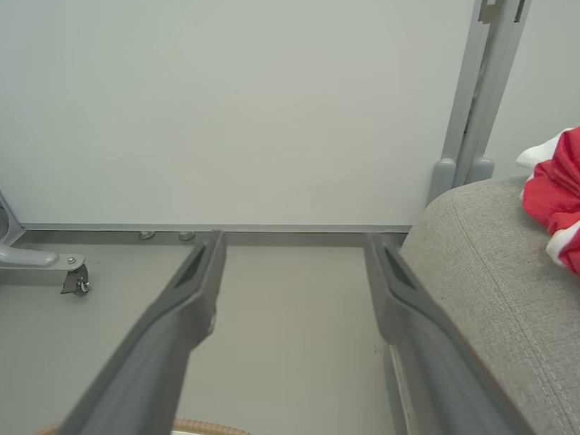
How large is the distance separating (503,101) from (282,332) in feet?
1.768

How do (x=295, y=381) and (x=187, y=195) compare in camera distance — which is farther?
(x=187, y=195)

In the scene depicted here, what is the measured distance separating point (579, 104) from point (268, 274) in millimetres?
625

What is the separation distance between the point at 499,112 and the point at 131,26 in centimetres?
62.0

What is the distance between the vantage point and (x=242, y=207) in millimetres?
725

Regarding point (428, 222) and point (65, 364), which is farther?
point (65, 364)

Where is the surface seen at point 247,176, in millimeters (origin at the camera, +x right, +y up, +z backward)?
(-82, 80, -686)

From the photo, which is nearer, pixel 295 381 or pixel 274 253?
pixel 295 381

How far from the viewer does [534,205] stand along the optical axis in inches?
11.43

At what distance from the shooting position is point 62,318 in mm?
656

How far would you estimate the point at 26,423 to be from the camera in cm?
50.5

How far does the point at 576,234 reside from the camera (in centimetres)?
23.1

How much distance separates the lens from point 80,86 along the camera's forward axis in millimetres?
604

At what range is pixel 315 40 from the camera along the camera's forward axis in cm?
54.6

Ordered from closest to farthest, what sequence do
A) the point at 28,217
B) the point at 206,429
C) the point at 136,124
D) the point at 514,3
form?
the point at 206,429 < the point at 514,3 < the point at 136,124 < the point at 28,217

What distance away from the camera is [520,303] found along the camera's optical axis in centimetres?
25.5

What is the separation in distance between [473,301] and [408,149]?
1.312 feet

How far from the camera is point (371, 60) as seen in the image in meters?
0.557

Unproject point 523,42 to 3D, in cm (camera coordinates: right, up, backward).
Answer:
(35.6, 26.7, -52.5)

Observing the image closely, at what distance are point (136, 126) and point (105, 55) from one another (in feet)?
0.415

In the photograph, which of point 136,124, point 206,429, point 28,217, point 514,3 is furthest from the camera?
point 28,217

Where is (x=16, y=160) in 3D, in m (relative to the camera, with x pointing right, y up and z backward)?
(-0.566, 0.118, -0.697)

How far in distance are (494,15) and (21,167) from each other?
0.911 m
